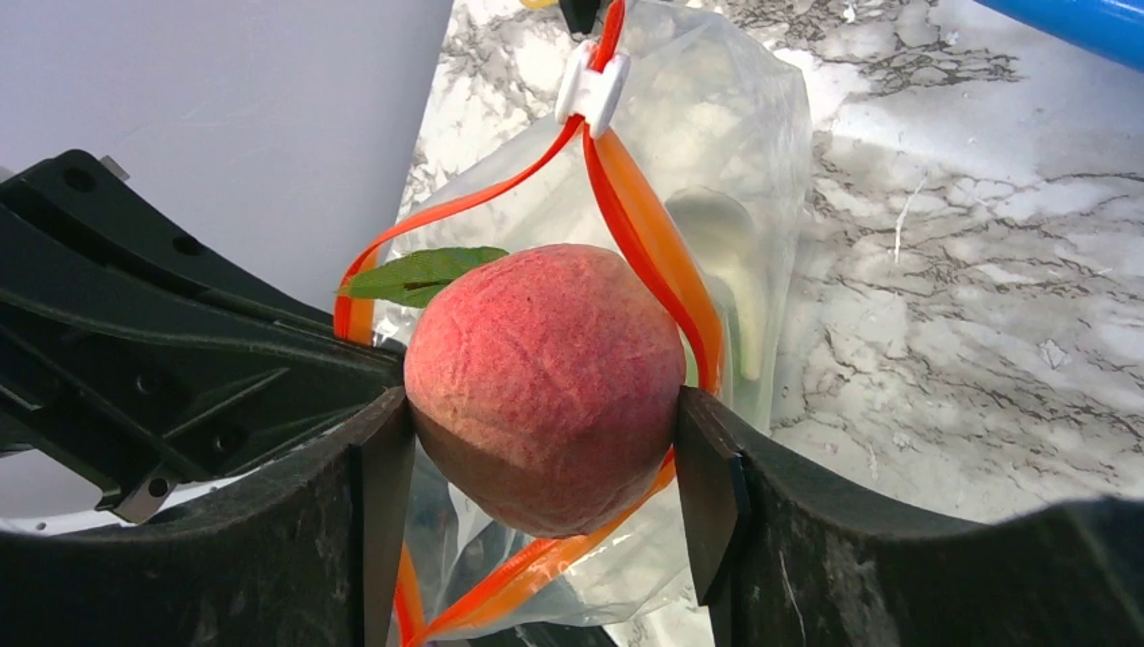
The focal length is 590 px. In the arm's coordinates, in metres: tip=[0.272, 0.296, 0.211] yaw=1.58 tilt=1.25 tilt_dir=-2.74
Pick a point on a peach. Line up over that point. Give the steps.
Peach: at (545, 364)
Spot straight below the gripper: (865, 415)
Offset right in the picture ≈ 0.021 m (measured in the arm's xy plane; from this camera angle, the point appears left of the landing spot)
Offset up in the picture ≈ 0.006 m
Picture right, in the arm's axes = (cos(yaw), sin(yaw)) = (cos(1.58), sin(1.58)) = (-0.009, 1.000)
Picture up, in the arm's axes = (-sin(yaw), cos(yaw)) = (-1.000, -0.009)
Move = offset right · picture right + offset up · picture up = 0.021 · (-0.009, 1.000) + 0.006 · (-1.000, -0.009) = (-0.006, 0.021) m
Goal = tip + move = (0.272, 0.296) + (-0.006, 0.021) = (0.266, 0.317) m
Distance to move = √((-0.006)² + 0.021²) = 0.022 m
Already lined up (within 0.02 m)? 0.022 ≥ 0.02, so no
